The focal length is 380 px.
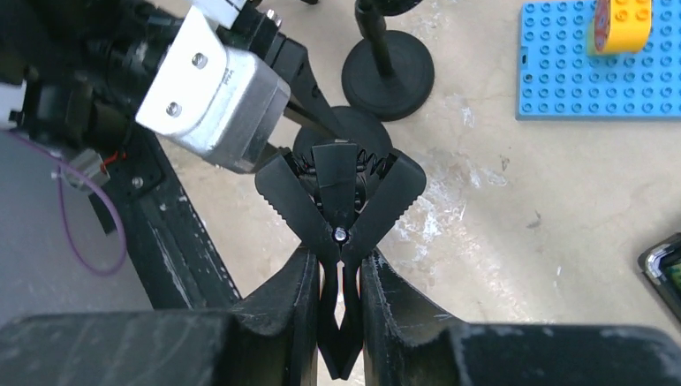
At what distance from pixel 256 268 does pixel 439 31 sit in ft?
1.19

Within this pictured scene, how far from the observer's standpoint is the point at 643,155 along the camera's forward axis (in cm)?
39.0

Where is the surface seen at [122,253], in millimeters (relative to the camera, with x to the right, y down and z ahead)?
(-287, 79, 502)

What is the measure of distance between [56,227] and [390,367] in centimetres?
63.4

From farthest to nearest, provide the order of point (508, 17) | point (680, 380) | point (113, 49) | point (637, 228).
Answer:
point (508, 17)
point (637, 228)
point (113, 49)
point (680, 380)

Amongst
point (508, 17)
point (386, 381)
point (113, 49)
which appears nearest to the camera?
point (386, 381)

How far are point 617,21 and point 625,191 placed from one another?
0.17 metres

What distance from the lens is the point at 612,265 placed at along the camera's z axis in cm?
38.3

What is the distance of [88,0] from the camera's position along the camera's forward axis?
0.17 metres

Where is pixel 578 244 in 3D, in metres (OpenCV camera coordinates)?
(0.249, 0.054, 0.393)

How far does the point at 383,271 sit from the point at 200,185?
0.45m

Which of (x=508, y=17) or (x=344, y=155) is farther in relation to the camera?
(x=508, y=17)

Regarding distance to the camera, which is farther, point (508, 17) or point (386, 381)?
point (508, 17)

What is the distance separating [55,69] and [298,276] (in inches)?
7.87

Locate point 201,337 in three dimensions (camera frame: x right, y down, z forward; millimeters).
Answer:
(-12, 13, 33)

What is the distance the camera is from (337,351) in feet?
0.40

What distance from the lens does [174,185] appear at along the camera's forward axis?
51.2 cm

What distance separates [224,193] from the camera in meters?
0.50

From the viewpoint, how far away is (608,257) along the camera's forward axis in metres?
0.39

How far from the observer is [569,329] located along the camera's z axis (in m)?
0.03

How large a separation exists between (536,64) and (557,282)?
0.23 meters

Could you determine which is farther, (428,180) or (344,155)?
(428,180)

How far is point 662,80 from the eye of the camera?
37.8 cm
